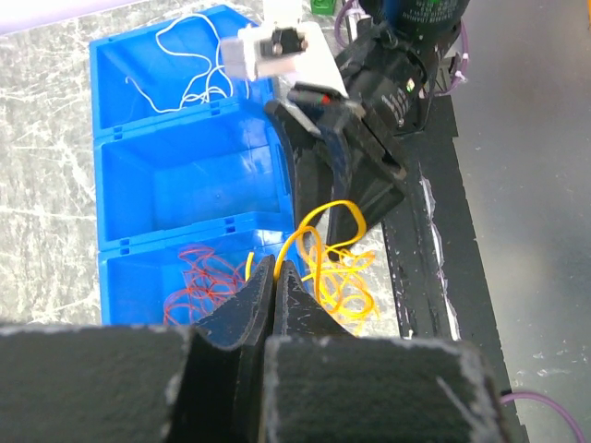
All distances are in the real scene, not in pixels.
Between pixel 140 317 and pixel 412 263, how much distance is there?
1.212ft

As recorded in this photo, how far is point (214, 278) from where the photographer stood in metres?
0.52

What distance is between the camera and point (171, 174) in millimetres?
567

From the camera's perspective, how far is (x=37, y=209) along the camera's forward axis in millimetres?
598

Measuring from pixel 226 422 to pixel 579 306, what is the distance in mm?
538

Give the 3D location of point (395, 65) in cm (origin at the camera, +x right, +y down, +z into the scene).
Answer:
(7.3, -11.4, 25.8)

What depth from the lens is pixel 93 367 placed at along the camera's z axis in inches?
1.27

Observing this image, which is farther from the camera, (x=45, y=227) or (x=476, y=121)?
(x=45, y=227)

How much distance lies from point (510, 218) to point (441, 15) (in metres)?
0.35

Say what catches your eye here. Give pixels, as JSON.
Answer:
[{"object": "yellow-orange cable", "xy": [337, 277]}]

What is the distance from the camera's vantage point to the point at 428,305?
1.554ft

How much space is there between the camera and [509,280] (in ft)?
1.52

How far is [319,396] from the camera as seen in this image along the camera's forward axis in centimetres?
3.1

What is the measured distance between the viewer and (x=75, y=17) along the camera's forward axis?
666 millimetres

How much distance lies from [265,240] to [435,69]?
0.992 ft

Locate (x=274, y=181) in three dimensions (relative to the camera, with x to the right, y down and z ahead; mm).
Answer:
(-29, -63, 539)

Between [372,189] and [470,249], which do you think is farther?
[470,249]
